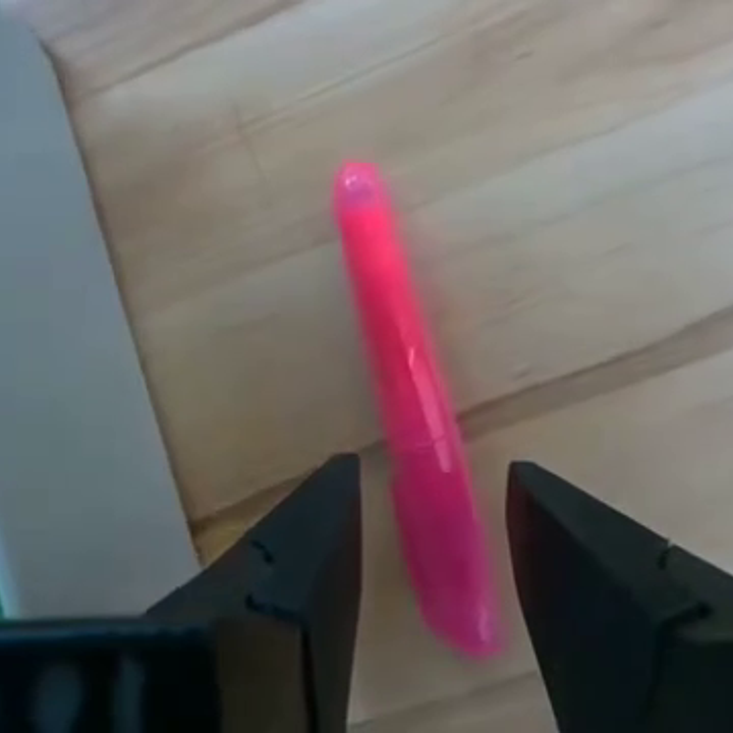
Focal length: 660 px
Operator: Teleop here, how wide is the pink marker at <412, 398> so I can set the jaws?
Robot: about 1.2 centimeters
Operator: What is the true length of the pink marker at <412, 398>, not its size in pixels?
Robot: about 8.8 centimeters
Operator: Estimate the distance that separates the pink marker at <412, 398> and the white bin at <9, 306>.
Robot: about 6.2 centimeters
